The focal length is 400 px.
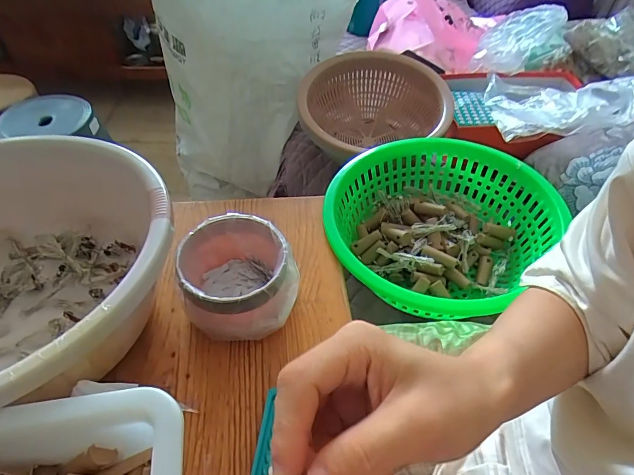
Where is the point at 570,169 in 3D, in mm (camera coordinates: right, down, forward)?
(403, -108, 635)

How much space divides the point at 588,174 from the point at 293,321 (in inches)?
19.60

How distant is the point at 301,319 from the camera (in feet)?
1.528

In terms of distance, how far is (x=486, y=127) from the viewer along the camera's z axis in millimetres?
733

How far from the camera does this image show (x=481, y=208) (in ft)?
2.142

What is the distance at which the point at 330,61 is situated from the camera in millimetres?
760

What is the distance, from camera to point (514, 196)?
0.612 m

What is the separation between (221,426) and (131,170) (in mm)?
285

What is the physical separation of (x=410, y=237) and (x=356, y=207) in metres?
0.107

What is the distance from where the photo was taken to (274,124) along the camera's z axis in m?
0.872

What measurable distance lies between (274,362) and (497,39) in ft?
2.820

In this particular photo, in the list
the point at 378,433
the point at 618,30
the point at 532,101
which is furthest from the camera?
the point at 618,30

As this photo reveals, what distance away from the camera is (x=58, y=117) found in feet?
3.865

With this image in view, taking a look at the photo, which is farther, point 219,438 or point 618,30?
point 618,30

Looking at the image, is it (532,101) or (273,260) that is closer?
(273,260)

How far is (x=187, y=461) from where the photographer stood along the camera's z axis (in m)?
0.360

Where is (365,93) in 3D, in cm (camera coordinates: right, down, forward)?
(10.2, -30.3, 83.6)

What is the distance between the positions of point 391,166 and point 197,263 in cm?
36.1

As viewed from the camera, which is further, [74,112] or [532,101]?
[74,112]

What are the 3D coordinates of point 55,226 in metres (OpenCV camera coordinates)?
(-0.332, -0.014, 0.507)

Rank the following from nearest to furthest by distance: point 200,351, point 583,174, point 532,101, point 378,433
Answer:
point 378,433 < point 200,351 < point 583,174 < point 532,101

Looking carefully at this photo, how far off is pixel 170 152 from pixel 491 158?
1.207 m

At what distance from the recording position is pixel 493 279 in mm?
578
